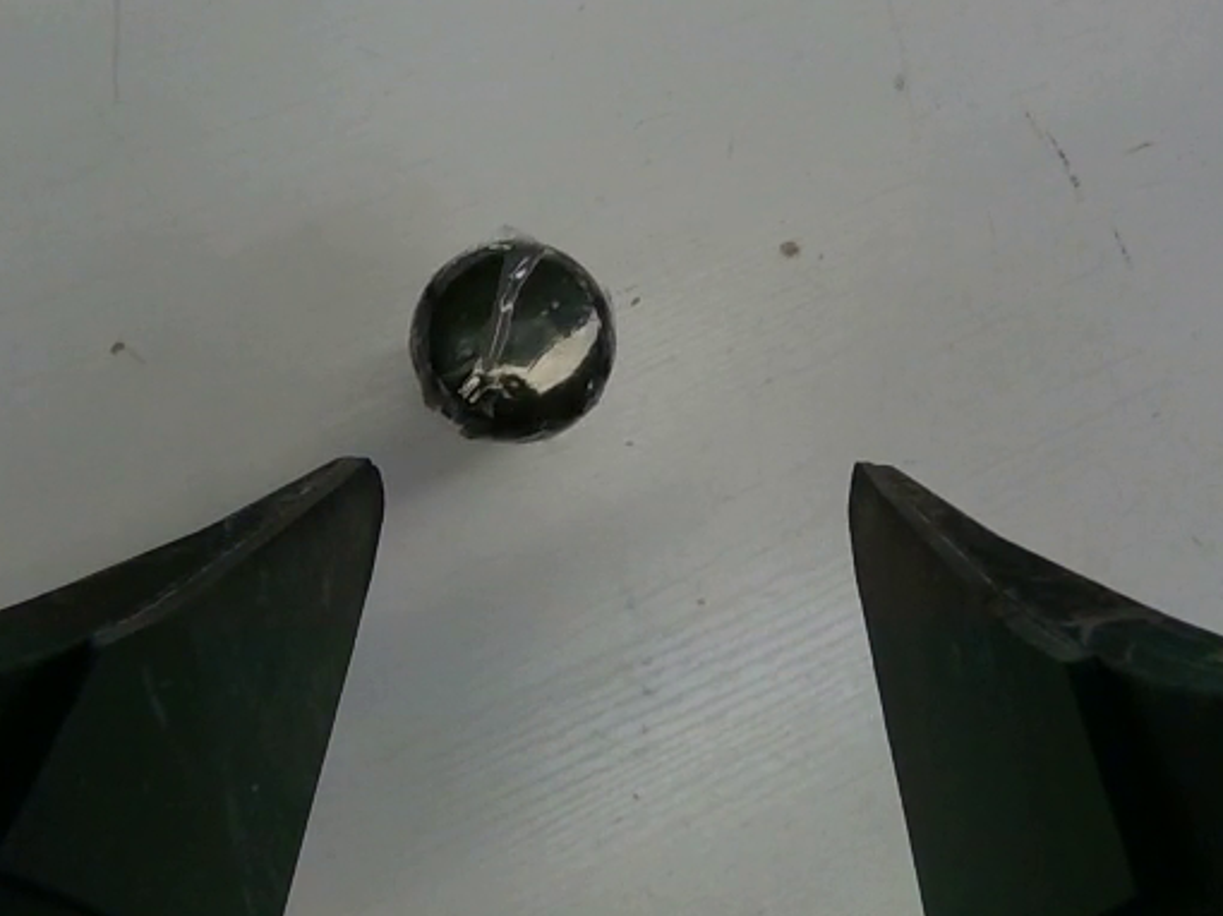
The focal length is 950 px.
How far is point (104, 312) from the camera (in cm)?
27.1
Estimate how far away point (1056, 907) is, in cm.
7.7
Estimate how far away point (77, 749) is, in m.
0.073
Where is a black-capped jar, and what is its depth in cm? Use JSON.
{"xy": [511, 344], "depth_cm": 18.7}
